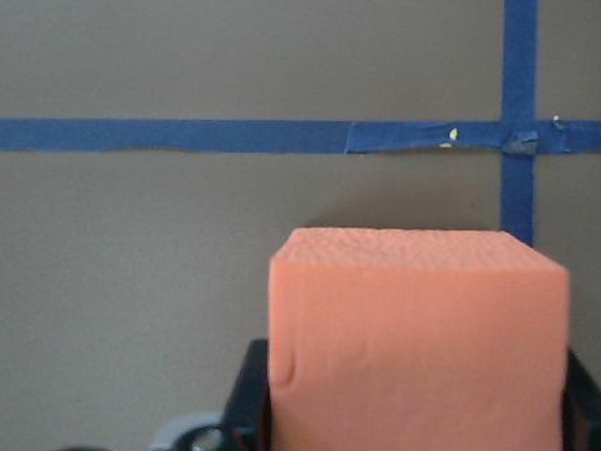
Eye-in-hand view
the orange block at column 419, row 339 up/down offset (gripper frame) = 0.8 inches up
